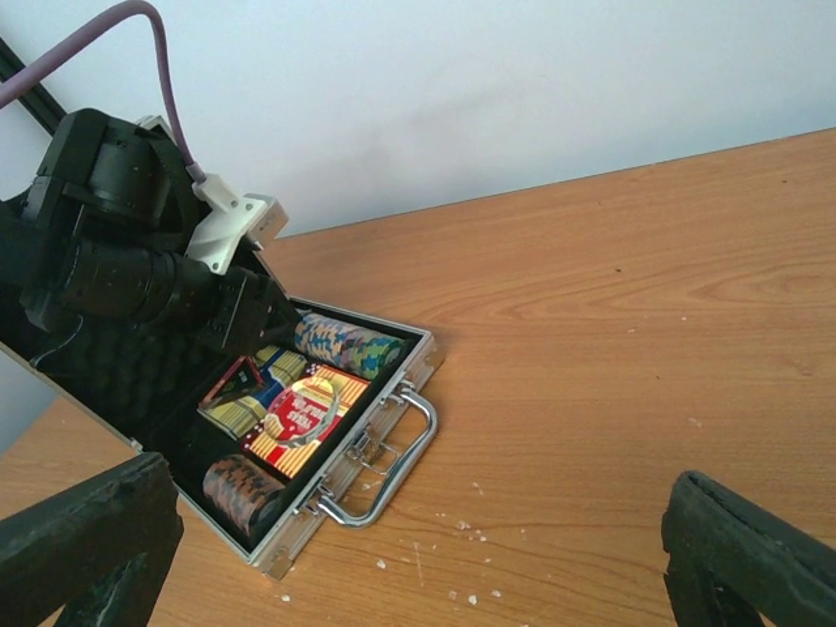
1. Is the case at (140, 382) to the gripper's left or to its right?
The case at (140, 382)? left.
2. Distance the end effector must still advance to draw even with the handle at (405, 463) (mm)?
Around 196mm to go.
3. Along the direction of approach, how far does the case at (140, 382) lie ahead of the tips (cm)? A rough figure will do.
I'd say 30cm.
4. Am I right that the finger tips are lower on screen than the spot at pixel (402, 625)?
No.
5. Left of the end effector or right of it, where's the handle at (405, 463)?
Left, I think.
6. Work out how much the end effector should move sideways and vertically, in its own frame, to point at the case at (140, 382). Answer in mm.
The gripper should go 258mm left and 198mm down.
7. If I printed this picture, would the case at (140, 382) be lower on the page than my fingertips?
No.
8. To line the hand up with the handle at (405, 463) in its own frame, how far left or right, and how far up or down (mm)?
Shift 13mm left and 186mm down.
